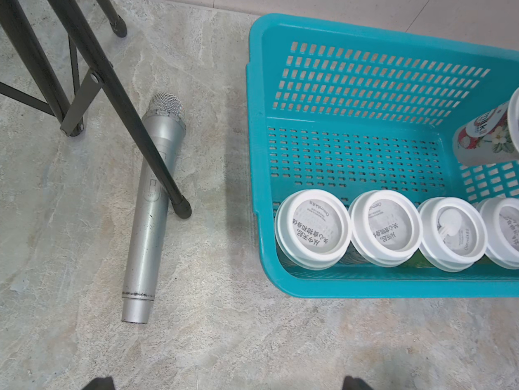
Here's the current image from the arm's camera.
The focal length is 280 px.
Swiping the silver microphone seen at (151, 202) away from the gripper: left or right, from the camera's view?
Left.

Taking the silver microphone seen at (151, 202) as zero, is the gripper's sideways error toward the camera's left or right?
Right.

